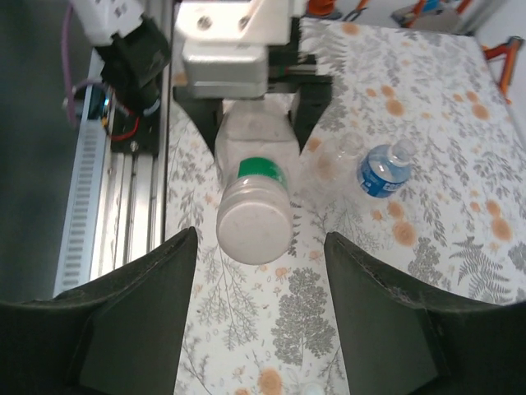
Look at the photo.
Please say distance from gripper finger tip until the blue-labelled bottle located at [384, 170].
325 mm
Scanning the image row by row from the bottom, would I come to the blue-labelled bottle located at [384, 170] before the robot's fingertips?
No
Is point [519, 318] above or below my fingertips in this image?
Below
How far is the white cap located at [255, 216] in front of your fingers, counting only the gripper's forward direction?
14 mm
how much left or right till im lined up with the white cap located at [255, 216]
Left by 3 mm
